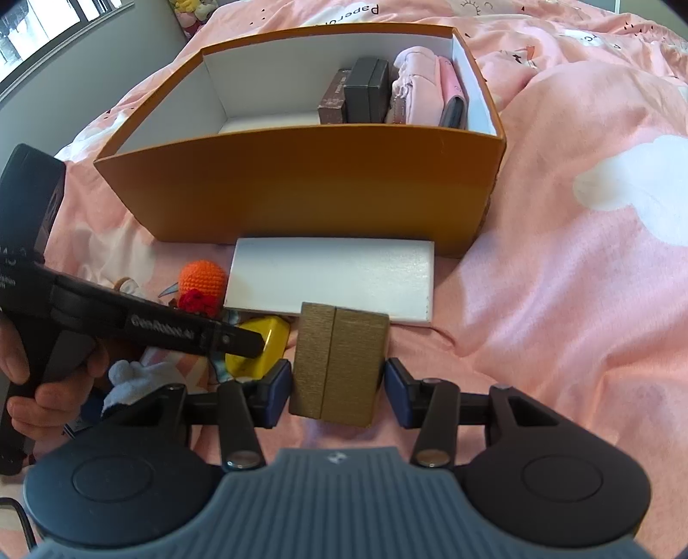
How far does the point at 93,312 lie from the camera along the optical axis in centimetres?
11.0

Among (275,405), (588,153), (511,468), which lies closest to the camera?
(511,468)

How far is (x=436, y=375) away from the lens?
0.193 metres

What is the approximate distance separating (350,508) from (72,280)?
0.137 meters

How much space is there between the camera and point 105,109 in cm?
109.7

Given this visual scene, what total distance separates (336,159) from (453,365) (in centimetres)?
14.9

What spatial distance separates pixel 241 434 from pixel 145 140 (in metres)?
0.307

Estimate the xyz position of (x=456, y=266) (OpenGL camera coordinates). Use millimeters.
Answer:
(86, 16, -226)

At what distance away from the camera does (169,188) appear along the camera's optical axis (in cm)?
21.6

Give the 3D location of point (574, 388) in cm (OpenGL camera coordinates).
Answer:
(13.0, -5.5, -13.7)

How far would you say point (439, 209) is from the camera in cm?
19.8

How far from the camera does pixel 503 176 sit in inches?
8.77

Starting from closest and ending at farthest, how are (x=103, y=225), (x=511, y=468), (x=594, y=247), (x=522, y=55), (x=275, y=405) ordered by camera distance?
(x=511, y=468) → (x=275, y=405) → (x=594, y=247) → (x=103, y=225) → (x=522, y=55)

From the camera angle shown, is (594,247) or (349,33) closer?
(594,247)

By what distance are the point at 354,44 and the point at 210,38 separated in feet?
2.472

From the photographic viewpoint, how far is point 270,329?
0.728 ft

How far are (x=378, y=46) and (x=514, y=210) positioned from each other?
9.13 inches

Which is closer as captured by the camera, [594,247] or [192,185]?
[594,247]

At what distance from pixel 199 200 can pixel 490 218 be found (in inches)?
8.60

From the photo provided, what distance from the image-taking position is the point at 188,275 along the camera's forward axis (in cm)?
23.3

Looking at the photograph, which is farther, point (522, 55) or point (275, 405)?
point (522, 55)

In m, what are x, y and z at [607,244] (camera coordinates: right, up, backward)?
(0.167, 0.028, -0.148)

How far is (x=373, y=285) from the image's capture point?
0.215 m
